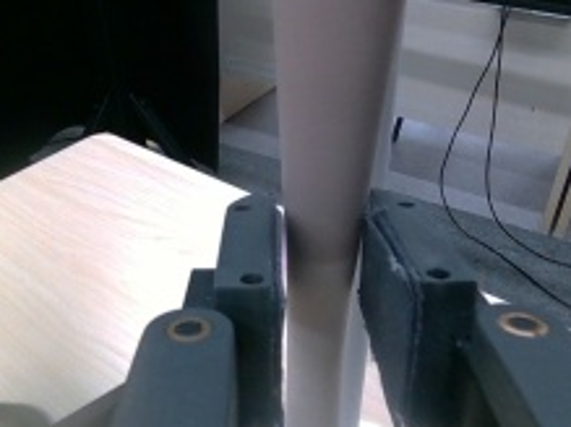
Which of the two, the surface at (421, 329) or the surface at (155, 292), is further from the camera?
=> the surface at (155, 292)
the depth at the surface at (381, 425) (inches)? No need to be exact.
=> 15 inches
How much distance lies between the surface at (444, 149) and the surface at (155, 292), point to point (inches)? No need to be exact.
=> 69 inches
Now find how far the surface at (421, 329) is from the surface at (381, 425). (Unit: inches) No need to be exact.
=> 14 inches
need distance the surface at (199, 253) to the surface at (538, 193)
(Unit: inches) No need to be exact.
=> 63 inches
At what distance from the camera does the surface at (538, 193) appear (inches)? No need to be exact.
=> 74 inches
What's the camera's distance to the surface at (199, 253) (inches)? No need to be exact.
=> 21 inches
